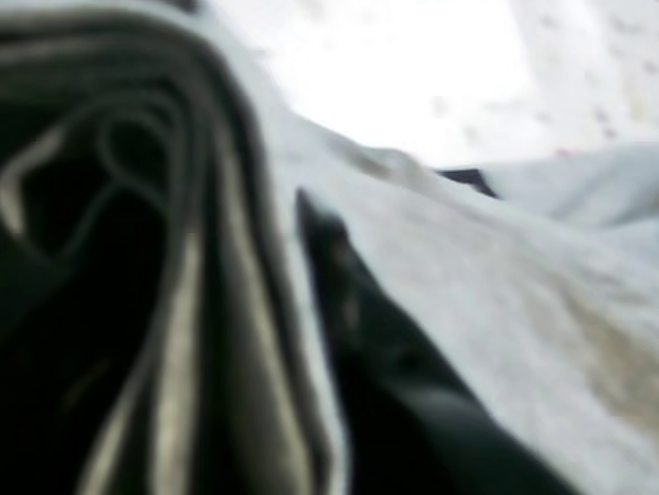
Please tell me the depth of the spot at pixel (559,46) as seen from the camera. [meters] Round it. Leave out the unit. 0.36
At what distance from the camera does the spot at pixel (405,0) appear? [meters] Round it. Leave out the unit. 0.32
What is the depth value of the spot at pixel (416,352)? [meters] Round it. Leave out the unit. 0.09
Tell me the distance from the viewpoint to the spot at pixel (496,308). [meters] Round it. Leave out the unit. 0.26
What is the distance between the camera and the spot at pixel (280,25)? [meters] Round it. Leave out the unit. 0.28
